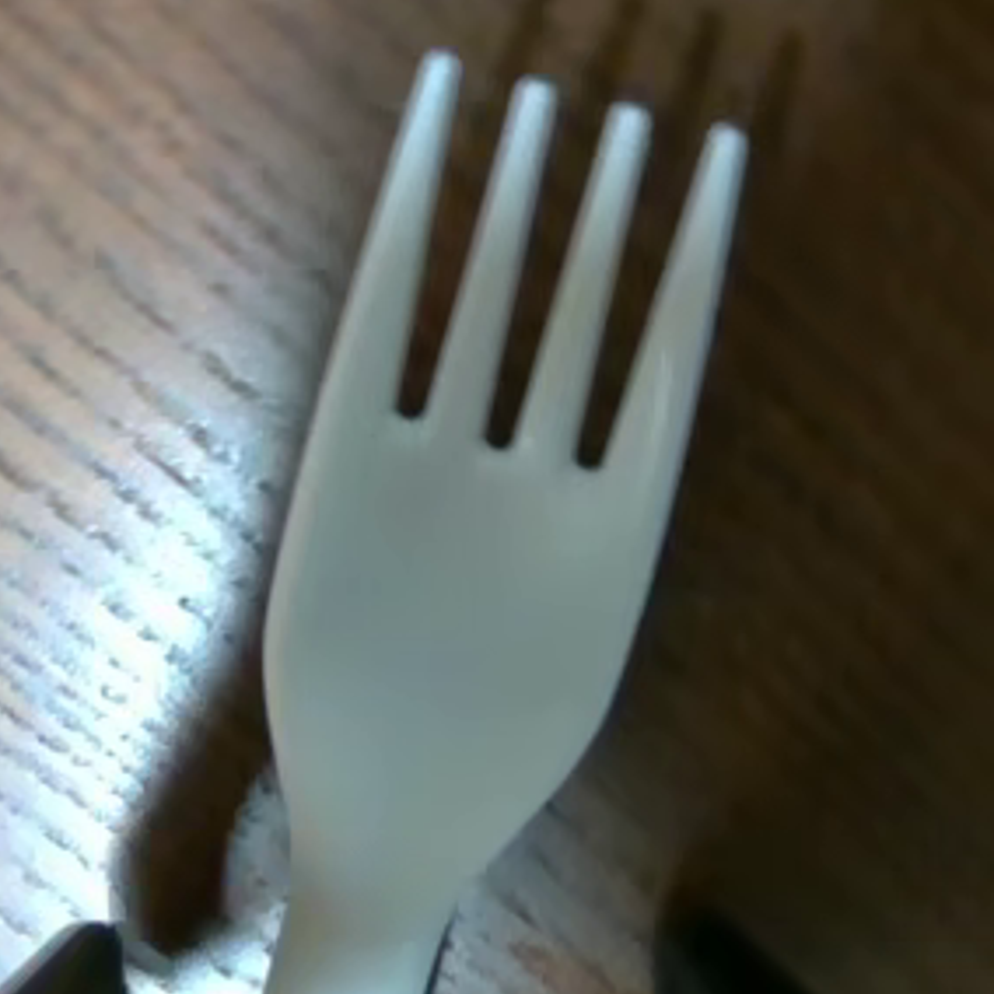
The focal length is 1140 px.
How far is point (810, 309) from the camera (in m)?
0.075
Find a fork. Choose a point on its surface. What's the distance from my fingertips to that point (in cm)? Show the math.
Where the fingertips would meet: pixel (429, 967), depth ≈ 9.5 cm
Fork: pixel (467, 565), depth ≈ 8.2 cm
Ahead = object depth − fingertip depth = 8.2 − 9.5 = -1.3 cm
Right of the fingertips ≈ 0.3 cm
Down from the fingertips ≈ -3.4 cm
Straight-line distance = √(ahead² + right² + down²) = √((-1.3)² + 0.3² + (-3.4)²) = 3.7 cm
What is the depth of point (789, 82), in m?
0.070
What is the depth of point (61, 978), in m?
0.078
